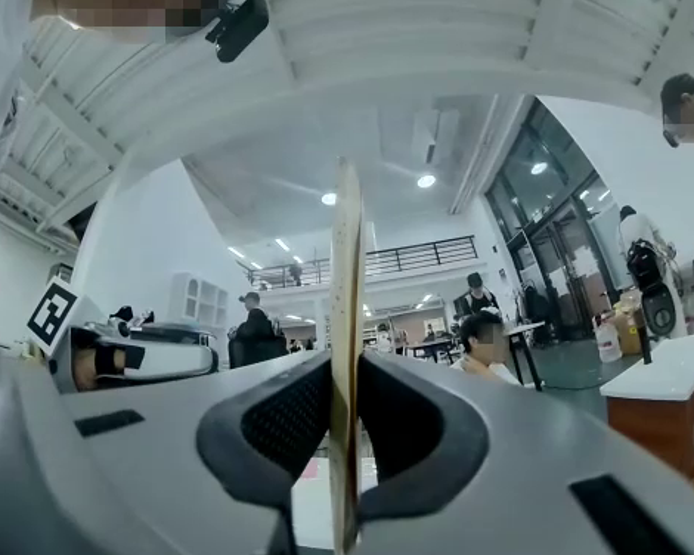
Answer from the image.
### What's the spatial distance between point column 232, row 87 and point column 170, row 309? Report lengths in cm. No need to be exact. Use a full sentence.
distance from point column 232, row 87 to point column 170, row 309 is roughly 291 centimeters

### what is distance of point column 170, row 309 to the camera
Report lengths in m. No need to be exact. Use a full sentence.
Point column 170, row 309 sits 2.74 meters from the camera.

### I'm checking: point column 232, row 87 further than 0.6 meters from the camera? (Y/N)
Y

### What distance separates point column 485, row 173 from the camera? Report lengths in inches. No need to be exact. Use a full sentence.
The camera is separated from point column 485, row 173 by 190 inches.

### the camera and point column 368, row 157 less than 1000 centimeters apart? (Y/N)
Y

